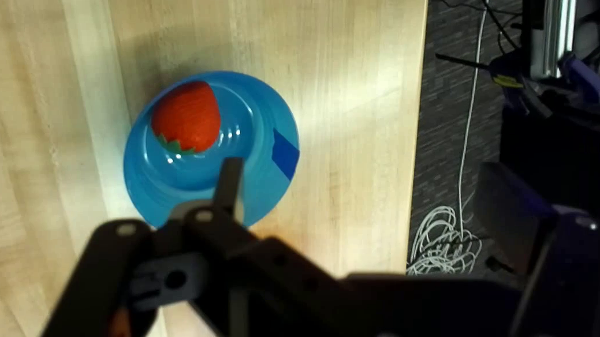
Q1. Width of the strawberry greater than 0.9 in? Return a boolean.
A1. true

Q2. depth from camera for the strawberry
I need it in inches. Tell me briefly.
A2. It's roughly 11 in from the lens.

